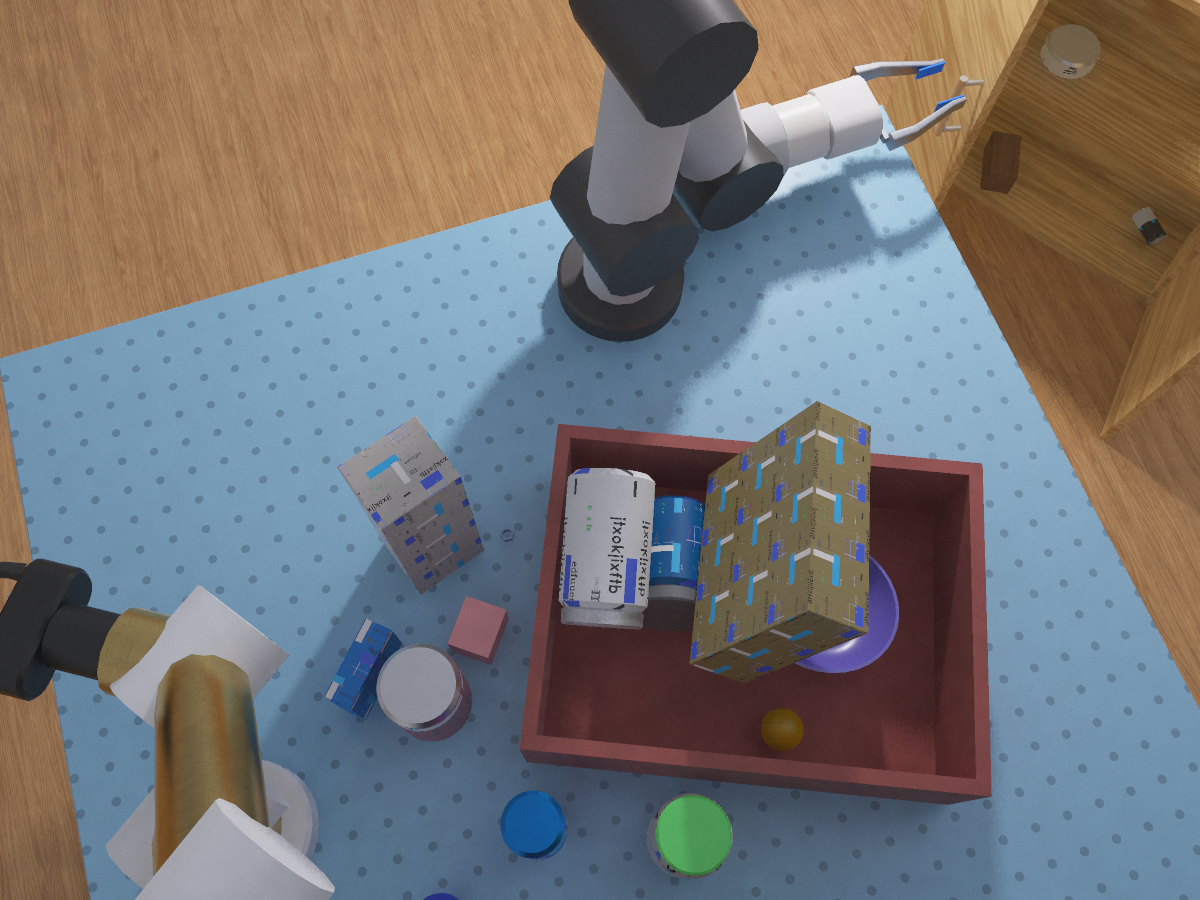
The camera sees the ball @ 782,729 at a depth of 103.1 cm.
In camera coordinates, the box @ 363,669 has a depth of 101.3 cm.
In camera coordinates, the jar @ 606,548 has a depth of 95.9 cm.
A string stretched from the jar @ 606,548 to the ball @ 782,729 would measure 24.9 cm.
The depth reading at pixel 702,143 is 104.0 cm.
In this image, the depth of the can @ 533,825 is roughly 91.2 cm.
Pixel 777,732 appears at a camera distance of 103.2 cm.
